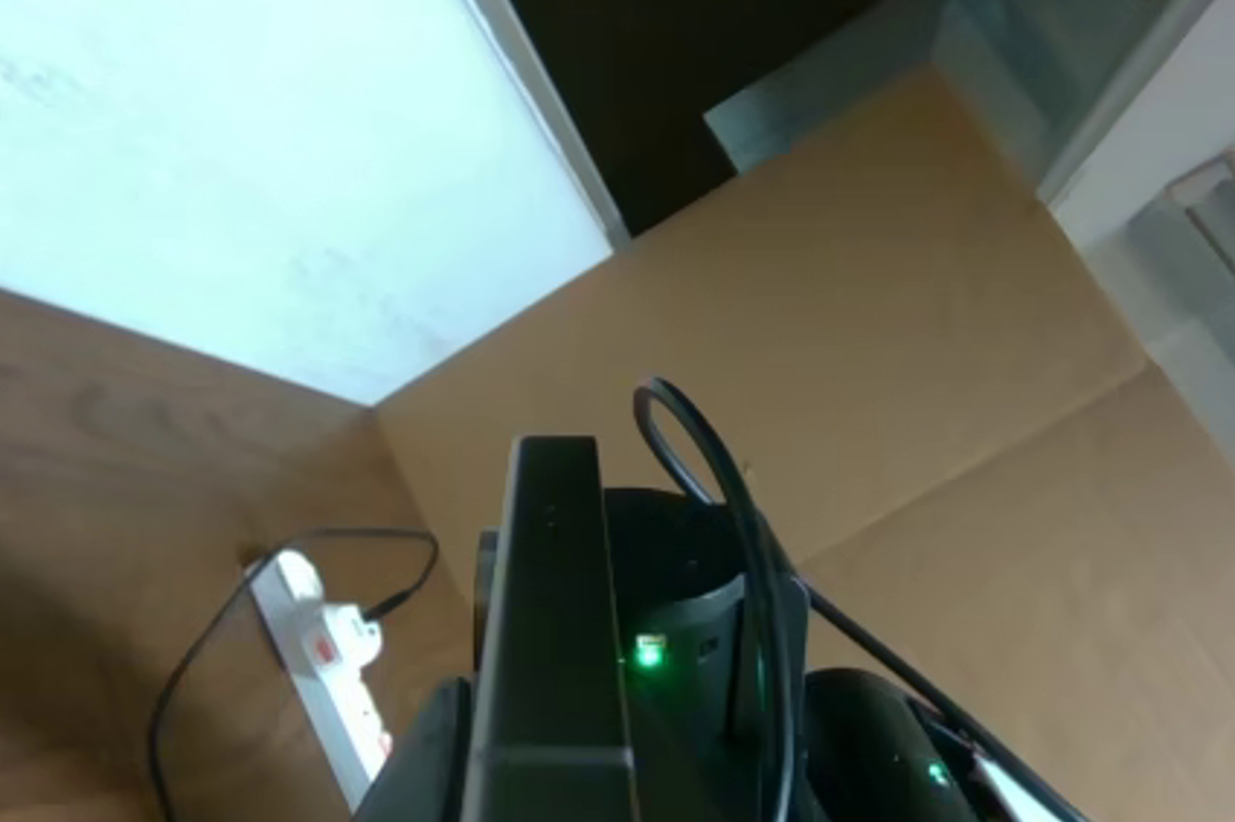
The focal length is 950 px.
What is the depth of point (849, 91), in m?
1.082
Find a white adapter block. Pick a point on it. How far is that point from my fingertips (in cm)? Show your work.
Where the fingertips would meet: pixel (555, 732), depth ≈ 9.5 cm
White adapter block: pixel (329, 643), depth ≈ 66.6 cm
Forward = object depth − fingertip depth = 66.6 − 9.5 = 57.1 cm
Right of the fingertips ≈ -16.5 cm
Down from the fingertips ≈ 13.9 cm
Straight-line distance = √(forward² + right² + down²) = √(57.1² + (-16.5)² + 13.9²) = 61.0 cm
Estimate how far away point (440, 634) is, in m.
0.979
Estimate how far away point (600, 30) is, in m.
0.838
